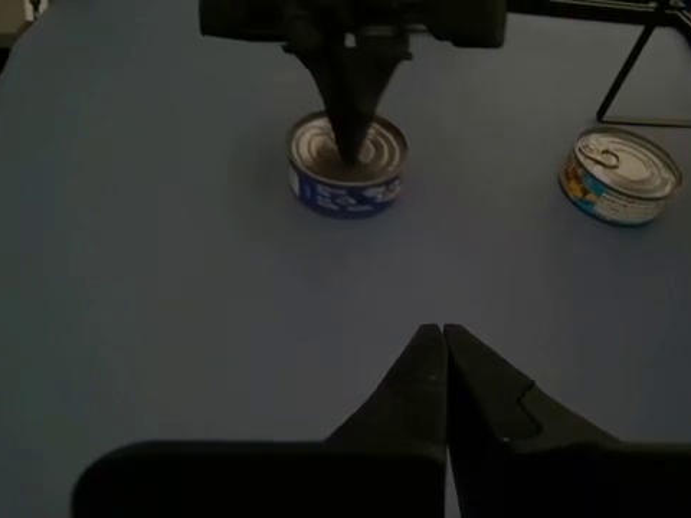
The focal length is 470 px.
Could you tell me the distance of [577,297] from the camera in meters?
0.295

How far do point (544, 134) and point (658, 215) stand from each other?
4.69 inches

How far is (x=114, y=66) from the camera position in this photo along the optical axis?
429mm

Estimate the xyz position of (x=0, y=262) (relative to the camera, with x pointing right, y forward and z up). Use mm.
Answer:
(-200, 291, -2)

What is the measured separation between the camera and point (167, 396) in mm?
244

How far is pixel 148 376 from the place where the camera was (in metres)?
0.251

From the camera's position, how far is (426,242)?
0.318 meters

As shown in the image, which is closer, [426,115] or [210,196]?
[210,196]

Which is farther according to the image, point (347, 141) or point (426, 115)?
point (426, 115)

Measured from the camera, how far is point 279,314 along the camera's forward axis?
10.92 inches

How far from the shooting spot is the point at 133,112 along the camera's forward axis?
0.390 meters

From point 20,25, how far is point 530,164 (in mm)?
478

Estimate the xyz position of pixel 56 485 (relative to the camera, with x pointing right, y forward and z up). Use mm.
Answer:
(-126, 217, -100)

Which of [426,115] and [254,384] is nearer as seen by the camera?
[254,384]

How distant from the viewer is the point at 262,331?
0.270m

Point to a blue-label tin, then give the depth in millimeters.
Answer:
(346,171), 315 millimeters

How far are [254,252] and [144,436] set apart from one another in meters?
0.122

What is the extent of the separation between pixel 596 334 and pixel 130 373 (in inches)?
10.56
